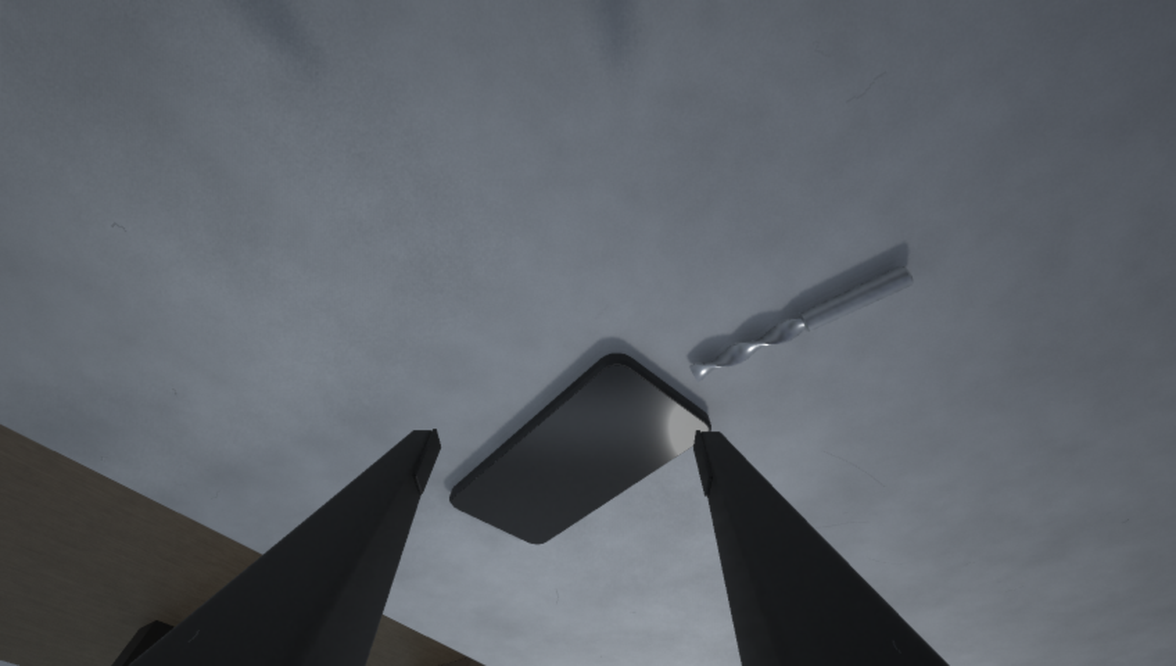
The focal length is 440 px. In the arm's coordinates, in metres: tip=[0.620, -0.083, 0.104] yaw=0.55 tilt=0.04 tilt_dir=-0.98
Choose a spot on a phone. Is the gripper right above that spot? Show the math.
Phone: pixel (581, 451)
Going straight down, the gripper lands at: (575, 315)
Gap right in the image ≈ 0.002 m
Gap up in the image ≈ -0.080 m
Image right, in the arm's axes = (cos(yaw), sin(yaw)) = (cos(0.55), sin(0.55)) = (0.853, 0.523)
Image up, in the arm's axes = (-sin(yaw), cos(yaw)) = (-0.523, 0.853)
Move = gap right · image right + gap up · image up = 0.002 · (0.853, 0.523) + (-0.080) · (-0.523, 0.853) = (0.044, -0.067) m
Target = tip + move = (0.620, -0.083) + (0.044, -0.067) = (0.664, -0.150) m
Distance to move = √(0.044² + (-0.067)²) = 0.080 m
Lined up (within 0.02 m)? 0.080 ≥ 0.02, so no
